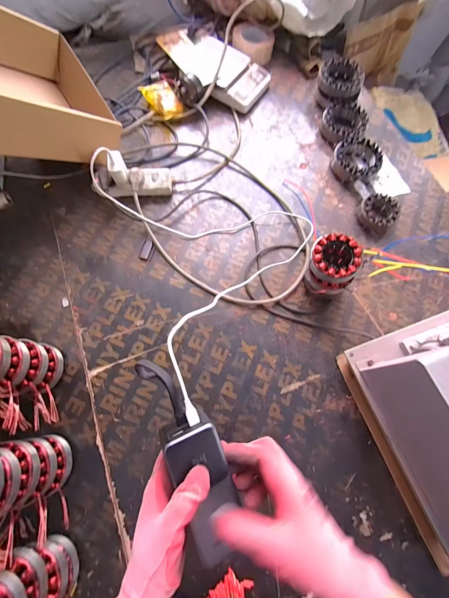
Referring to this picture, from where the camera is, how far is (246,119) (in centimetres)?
75.4

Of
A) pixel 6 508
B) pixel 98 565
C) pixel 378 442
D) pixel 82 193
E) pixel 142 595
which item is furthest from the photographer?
pixel 82 193

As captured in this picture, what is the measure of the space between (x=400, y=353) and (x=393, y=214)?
32.8 cm

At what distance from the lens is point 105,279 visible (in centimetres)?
56.8

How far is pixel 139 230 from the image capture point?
0.609 m

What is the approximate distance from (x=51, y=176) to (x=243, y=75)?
571 mm

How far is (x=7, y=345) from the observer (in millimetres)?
417

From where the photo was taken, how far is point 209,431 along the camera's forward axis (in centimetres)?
27.1

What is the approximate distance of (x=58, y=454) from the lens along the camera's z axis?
17.06 inches

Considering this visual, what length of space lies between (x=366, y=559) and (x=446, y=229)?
70.5 cm

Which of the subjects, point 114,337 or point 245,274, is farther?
point 245,274

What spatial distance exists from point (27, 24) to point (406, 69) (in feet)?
4.922

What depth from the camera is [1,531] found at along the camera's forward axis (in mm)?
350

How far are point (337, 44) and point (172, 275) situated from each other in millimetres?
923

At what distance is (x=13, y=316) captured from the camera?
54.0cm

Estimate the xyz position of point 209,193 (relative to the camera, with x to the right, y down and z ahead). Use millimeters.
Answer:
(-37, -251, 657)

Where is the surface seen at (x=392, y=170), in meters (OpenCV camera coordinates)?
(0.427, -0.325, 0.699)

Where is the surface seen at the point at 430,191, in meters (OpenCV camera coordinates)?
(0.511, -0.268, 0.684)

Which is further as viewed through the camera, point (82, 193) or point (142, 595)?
point (82, 193)

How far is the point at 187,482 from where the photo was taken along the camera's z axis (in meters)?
0.248

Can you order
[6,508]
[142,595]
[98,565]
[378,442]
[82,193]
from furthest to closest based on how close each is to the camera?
1. [82,193]
2. [378,442]
3. [98,565]
4. [6,508]
5. [142,595]

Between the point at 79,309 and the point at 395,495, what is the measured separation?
660 millimetres

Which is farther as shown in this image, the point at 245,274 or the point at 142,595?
the point at 245,274
